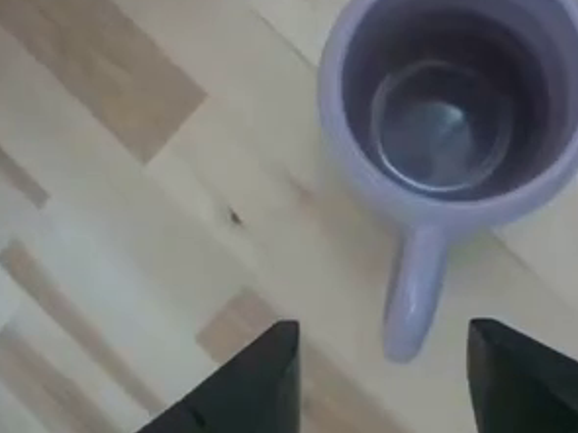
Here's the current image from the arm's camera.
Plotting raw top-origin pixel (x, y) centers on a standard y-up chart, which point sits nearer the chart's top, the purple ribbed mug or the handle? the handle
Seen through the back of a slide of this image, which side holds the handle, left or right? left
